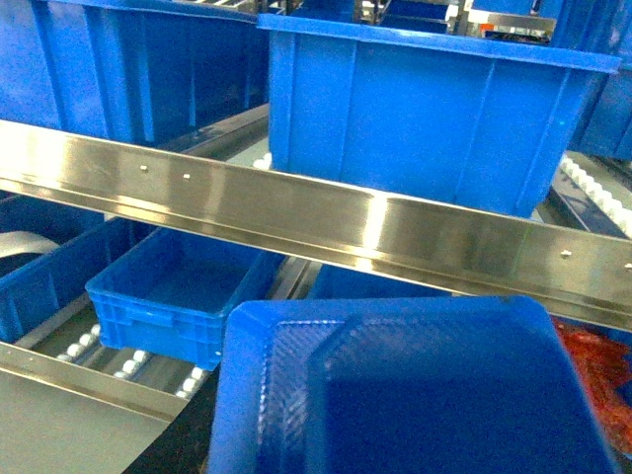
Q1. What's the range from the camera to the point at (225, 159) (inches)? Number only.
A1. 21.2

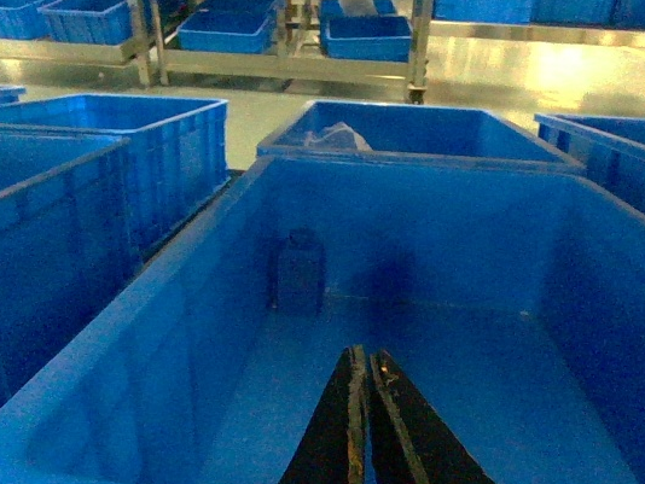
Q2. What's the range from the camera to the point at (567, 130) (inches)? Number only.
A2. 30.5

